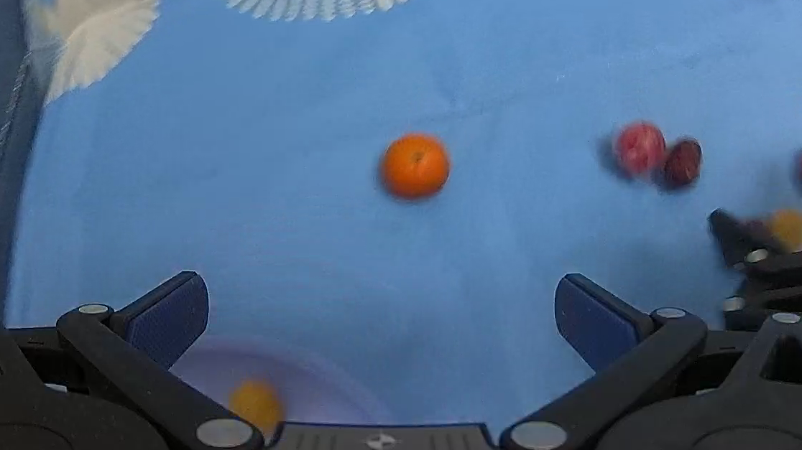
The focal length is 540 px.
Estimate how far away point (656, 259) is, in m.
0.264
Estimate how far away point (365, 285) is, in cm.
29.0
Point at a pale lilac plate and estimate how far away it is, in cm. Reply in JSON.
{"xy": [287, 377], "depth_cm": 24.3}
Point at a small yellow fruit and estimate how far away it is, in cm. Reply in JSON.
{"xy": [256, 402], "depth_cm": 23.5}
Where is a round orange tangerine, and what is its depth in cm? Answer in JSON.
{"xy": [416, 165], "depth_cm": 30.1}
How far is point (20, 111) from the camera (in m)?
0.380
